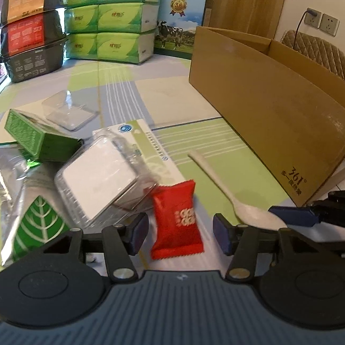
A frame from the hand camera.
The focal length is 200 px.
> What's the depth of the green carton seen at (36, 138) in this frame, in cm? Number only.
17.1
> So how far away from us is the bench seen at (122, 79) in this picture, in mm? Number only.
379
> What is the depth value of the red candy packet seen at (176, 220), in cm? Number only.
15.7
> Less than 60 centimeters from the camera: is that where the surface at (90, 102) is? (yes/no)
yes
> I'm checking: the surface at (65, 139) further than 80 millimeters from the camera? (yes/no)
yes
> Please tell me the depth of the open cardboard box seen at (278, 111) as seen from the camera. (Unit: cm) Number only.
19.8
